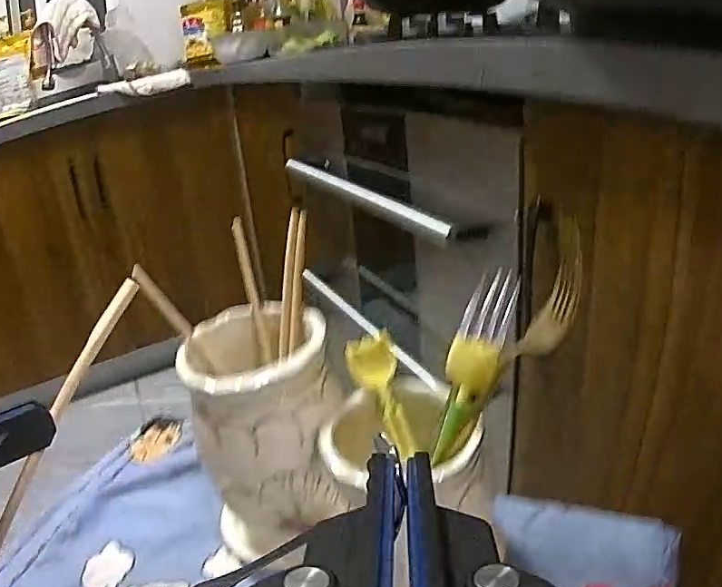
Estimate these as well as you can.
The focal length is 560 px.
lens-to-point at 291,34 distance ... 1.45 m
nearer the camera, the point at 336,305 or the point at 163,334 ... The point at 336,305
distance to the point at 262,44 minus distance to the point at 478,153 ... 0.91 m
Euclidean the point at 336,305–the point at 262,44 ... 0.93 m
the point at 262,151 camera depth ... 1.38 m
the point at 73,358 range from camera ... 1.40 m
